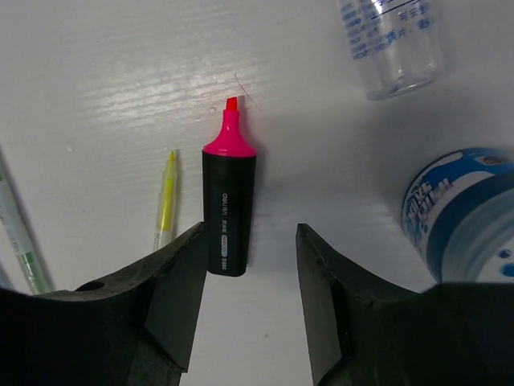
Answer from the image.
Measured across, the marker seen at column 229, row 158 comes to 2.6 cm.
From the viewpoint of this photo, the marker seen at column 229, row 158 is 15.4 cm away.
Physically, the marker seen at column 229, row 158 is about 9.8 cm in length.
